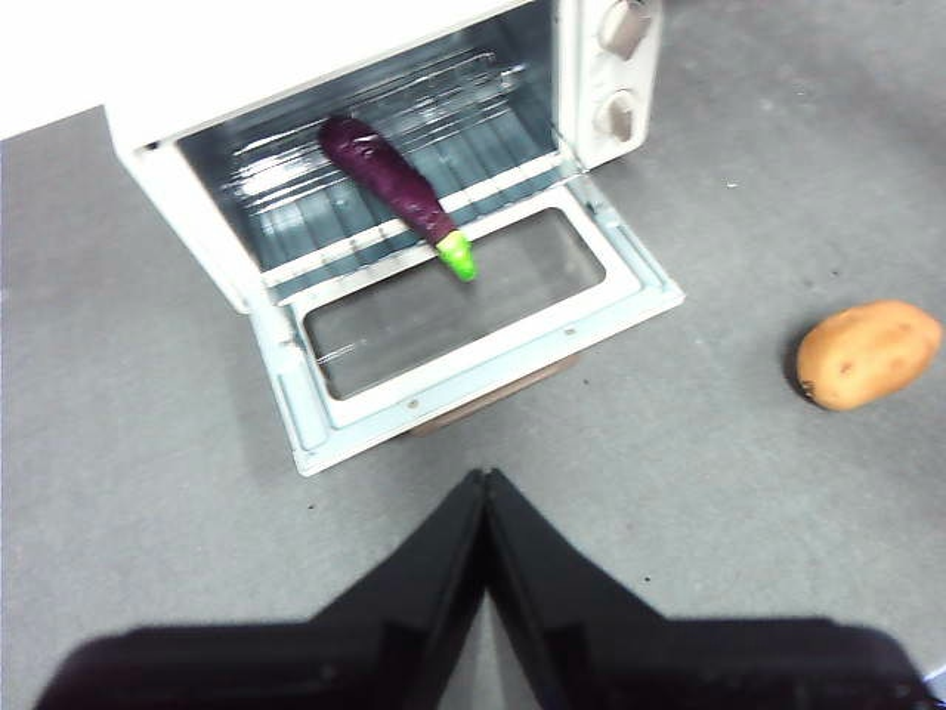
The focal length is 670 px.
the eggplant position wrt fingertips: 6.4 centimeters left / 1.8 centimeters up / 36.8 centimeters forward
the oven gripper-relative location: 9.5 centimeters right / 10.0 centimeters up / 41.7 centimeters forward
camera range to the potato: 43.2 centimeters
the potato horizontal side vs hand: Right
